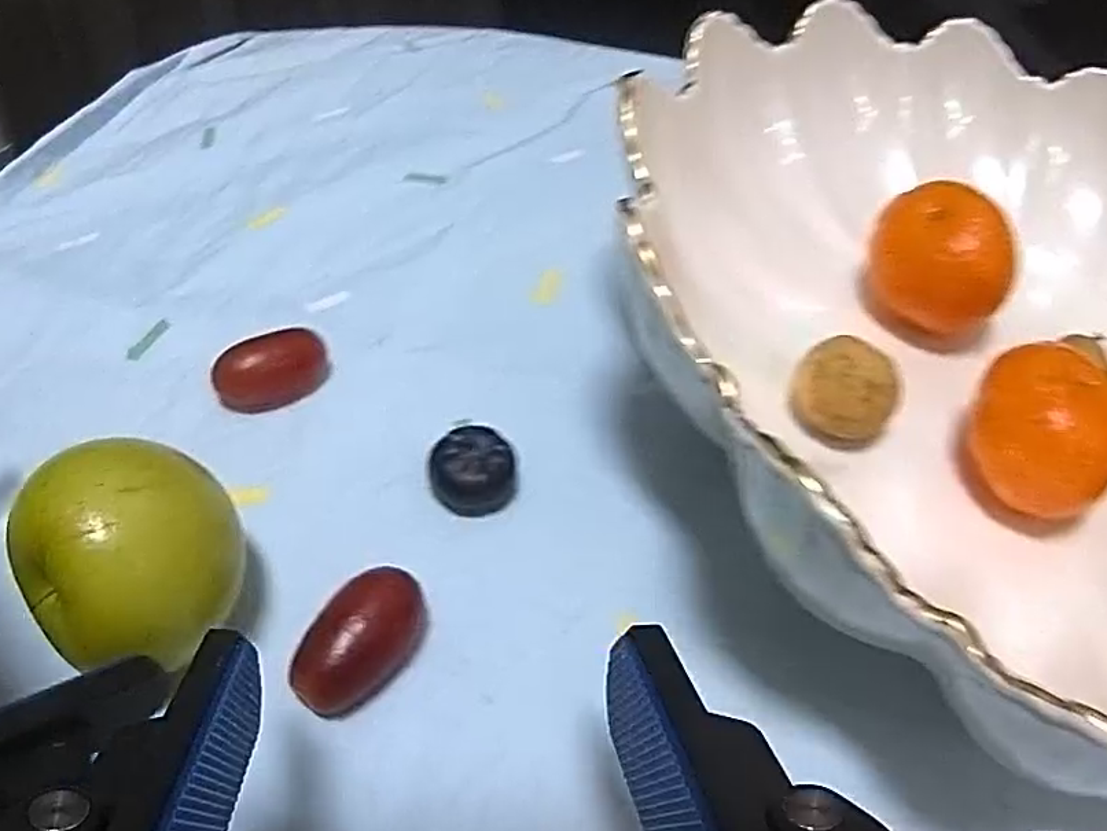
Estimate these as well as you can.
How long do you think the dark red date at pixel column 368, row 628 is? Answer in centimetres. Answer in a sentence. The estimated length of the dark red date at pixel column 368, row 628 is 3.3 centimeters.
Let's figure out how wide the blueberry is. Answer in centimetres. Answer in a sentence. To fit around the blueberry, the fingers should spread 2.0 centimeters.
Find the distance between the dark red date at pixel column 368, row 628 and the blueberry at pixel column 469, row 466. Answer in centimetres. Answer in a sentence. Taking depth into account, the dark red date at pixel column 368, row 628 and the blueberry at pixel column 469, row 466 are 4.8 centimeters apart.
